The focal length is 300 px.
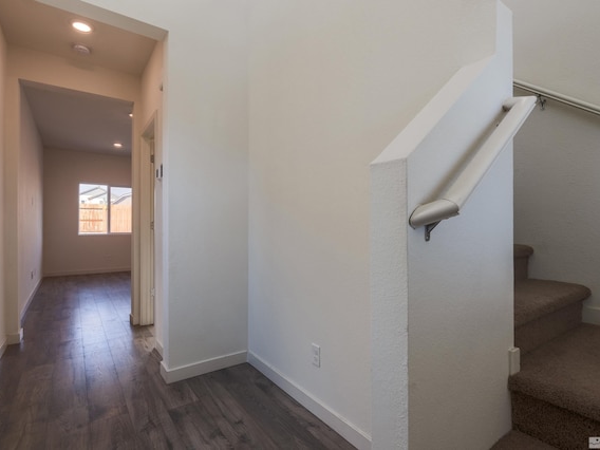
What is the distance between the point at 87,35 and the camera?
265 cm

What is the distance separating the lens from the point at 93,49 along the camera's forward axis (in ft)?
9.43

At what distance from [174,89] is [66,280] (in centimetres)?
601

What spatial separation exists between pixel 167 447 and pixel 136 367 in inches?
42.6

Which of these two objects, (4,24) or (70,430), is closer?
(70,430)

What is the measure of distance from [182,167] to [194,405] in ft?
5.29

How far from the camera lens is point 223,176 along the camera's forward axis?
7.97 ft

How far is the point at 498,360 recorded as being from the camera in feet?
3.58

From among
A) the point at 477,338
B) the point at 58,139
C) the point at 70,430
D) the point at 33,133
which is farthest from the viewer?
the point at 58,139

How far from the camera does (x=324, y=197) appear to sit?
69.7 inches

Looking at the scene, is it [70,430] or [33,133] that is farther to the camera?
[33,133]

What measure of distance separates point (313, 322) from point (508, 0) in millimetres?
2408

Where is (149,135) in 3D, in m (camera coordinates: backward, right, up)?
(-3.20, -1.60, 0.94)

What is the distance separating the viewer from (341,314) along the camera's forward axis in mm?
1645

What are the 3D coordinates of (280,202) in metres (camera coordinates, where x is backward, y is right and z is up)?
(-2.17, -0.14, 0.16)

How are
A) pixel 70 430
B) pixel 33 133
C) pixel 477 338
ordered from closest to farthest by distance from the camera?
pixel 477 338
pixel 70 430
pixel 33 133

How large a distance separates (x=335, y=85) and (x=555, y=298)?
153cm

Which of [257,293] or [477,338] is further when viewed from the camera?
[257,293]

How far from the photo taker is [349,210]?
160 centimetres

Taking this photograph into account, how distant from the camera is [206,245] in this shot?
2.36 meters

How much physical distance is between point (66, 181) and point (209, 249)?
6.49 meters

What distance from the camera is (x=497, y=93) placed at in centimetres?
108

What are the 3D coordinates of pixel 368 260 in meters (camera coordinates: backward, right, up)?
(-1.49, 0.33, -0.17)
